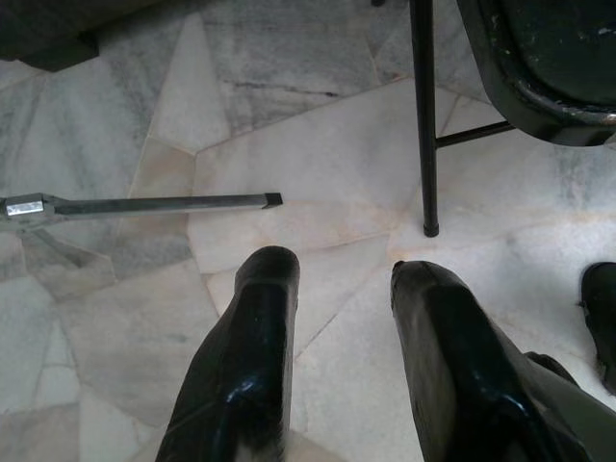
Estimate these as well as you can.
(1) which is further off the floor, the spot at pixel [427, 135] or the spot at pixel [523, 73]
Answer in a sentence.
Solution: The spot at pixel [523, 73] is higher.
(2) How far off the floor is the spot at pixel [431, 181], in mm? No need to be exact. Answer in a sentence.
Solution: It's 148 mm up.
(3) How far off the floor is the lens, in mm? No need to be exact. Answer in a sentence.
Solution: The camera is at 675 mm.
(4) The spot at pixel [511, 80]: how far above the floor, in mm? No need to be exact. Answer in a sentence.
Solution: Its height is 405 mm.
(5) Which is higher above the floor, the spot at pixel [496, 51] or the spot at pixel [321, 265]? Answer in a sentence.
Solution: The spot at pixel [496, 51] is higher.
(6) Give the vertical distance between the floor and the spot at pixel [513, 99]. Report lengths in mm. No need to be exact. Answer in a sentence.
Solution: It's 403 mm up.
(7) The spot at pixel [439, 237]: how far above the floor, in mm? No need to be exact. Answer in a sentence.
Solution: Its height is 0 mm.
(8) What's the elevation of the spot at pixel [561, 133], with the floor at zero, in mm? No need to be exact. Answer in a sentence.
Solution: Its height is 398 mm.
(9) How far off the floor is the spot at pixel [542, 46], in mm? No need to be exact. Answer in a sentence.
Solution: It's 399 mm up.
